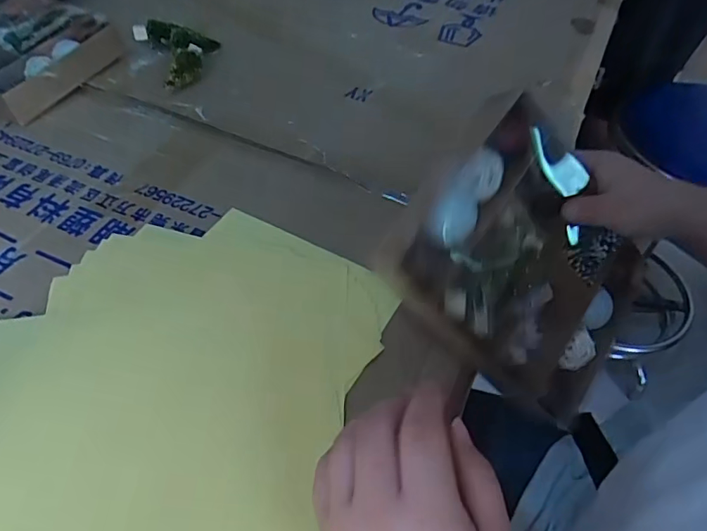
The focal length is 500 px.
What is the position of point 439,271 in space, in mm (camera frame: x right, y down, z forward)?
(57, 4, 333)

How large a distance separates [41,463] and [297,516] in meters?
0.17

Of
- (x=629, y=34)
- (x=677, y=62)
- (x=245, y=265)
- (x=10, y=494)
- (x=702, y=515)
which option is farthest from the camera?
(x=677, y=62)

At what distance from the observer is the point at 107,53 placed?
0.63 meters

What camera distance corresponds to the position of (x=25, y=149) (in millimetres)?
531

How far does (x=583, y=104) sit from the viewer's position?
0.63m

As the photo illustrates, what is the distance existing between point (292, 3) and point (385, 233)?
1.630 ft

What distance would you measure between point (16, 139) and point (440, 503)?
22.55 inches

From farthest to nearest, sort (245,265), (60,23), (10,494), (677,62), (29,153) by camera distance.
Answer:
(677,62)
(60,23)
(29,153)
(245,265)
(10,494)

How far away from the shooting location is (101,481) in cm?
32.2

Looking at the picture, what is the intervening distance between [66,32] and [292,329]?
19.89 inches

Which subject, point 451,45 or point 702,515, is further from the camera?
point 451,45

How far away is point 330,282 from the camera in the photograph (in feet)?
1.41

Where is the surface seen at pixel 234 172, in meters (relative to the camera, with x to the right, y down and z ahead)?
(-0.121, -0.095, 0.513)

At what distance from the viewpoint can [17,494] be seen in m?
0.31

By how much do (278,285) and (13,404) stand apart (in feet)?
0.68

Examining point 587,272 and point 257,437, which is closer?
point 257,437

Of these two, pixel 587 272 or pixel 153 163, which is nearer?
pixel 587 272

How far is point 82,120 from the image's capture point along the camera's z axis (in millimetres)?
558

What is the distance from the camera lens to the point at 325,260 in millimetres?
441

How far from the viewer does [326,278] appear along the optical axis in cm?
43.1

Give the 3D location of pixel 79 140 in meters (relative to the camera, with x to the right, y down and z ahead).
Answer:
(-0.295, -0.135, 0.541)

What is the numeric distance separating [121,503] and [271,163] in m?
0.33
